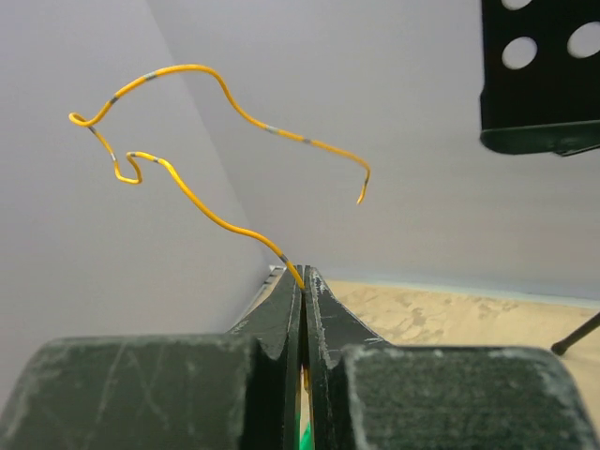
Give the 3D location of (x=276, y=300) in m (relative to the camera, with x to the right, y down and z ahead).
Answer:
(-0.009, 0.020, 0.104)

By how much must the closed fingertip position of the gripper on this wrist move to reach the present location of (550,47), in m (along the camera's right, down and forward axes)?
(0.183, -0.155, 0.123)

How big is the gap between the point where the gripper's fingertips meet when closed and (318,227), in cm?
73.5

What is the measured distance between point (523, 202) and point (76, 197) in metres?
0.76

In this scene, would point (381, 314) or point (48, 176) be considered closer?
point (48, 176)

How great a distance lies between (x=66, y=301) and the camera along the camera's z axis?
61.5 centimetres

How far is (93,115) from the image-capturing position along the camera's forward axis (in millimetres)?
643

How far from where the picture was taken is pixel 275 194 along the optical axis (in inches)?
34.81

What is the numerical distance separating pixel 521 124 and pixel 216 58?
61.6 cm

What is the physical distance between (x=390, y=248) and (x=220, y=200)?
0.42 meters

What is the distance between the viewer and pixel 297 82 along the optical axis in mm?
684

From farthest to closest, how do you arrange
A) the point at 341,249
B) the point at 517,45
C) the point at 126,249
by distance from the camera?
1. the point at 341,249
2. the point at 126,249
3. the point at 517,45

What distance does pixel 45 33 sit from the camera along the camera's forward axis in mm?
580

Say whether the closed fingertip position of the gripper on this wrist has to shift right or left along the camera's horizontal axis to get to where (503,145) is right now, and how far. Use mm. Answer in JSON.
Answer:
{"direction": "right", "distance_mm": 168}

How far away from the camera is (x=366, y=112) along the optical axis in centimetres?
66.0

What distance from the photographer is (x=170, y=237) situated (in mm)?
786

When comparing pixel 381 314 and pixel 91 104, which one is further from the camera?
pixel 381 314

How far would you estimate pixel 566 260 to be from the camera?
2.112ft

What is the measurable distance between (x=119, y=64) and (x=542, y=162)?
756 mm

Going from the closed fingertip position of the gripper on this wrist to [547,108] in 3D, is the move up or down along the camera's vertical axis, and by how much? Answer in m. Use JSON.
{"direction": "up", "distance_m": 0.116}

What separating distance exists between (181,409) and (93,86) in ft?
2.50

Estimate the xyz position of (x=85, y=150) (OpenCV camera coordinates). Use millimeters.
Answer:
(-385, -139, 635)

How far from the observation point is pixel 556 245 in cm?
63.9

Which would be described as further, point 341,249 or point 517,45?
point 341,249

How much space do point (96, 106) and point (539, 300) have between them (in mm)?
876

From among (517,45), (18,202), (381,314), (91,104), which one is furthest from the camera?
(381,314)

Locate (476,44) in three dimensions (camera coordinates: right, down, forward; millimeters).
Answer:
(243, -267, 523)
